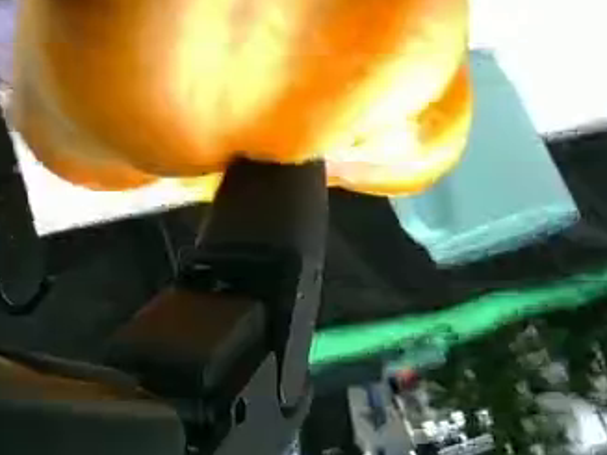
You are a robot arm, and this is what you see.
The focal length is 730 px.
1. the depth at the surface at (602,75)? In centimetres, please. No need to be exact.
53
2. From the camera, how far is the surface at (477,106)? In centimetres, please. No need to be exact.
40
3. Estimate how far from the lens the surface at (461,225) is. In centimetres, please. No need to be exact.
37
